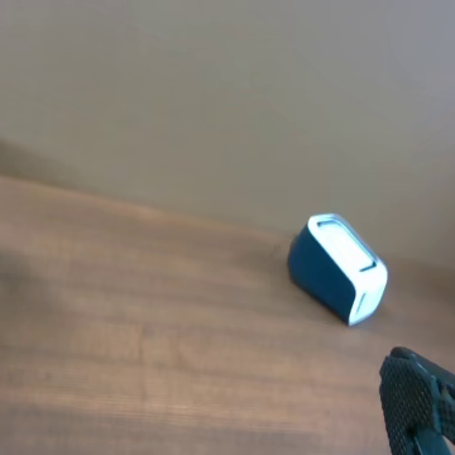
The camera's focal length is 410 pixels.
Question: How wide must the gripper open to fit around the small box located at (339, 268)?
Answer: 13.1 cm

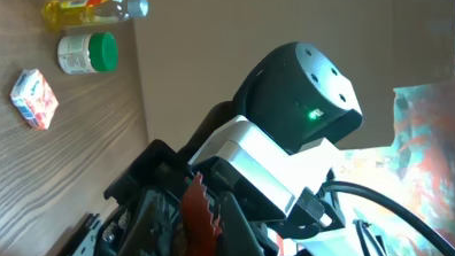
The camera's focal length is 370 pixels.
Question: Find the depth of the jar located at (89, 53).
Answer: 60.5 cm

